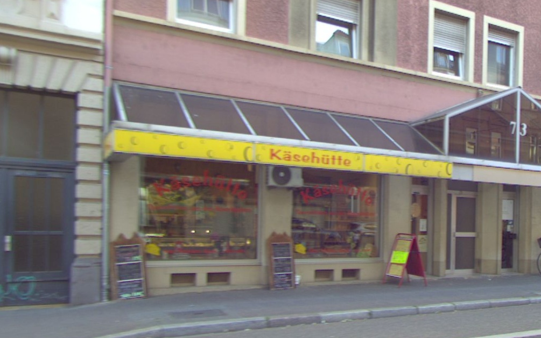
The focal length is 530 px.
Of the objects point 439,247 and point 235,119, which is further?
point 439,247

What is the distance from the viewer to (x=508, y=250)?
1438 centimetres

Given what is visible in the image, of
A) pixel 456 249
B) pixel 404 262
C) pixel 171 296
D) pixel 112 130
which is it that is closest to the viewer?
pixel 112 130

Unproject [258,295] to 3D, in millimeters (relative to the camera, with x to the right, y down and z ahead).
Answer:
(-218, 2195, 9593)

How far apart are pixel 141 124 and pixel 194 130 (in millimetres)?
817

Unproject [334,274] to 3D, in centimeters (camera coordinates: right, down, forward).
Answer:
(144, 232, 1187)

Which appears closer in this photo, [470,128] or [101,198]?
[101,198]

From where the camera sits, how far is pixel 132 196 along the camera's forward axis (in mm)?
10250

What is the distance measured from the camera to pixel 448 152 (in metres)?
11.3

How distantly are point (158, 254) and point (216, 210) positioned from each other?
2.53m

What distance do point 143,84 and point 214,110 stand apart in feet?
4.39

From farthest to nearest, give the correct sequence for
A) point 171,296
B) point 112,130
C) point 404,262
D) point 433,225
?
1. point 433,225
2. point 404,262
3. point 171,296
4. point 112,130

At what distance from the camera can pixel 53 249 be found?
9.84 m

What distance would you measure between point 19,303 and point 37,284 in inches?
17.8

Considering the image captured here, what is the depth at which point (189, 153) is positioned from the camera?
29.8ft

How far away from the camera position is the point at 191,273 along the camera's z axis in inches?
428

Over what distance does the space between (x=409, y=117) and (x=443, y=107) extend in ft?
2.82

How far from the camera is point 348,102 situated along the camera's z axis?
12.1 m

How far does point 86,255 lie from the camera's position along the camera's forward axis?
9.78 m

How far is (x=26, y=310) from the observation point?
8926mm

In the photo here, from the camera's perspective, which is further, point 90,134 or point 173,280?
point 173,280

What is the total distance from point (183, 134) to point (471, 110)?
811 cm

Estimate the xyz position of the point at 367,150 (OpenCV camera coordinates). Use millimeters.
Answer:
(1909, -347, 10328)
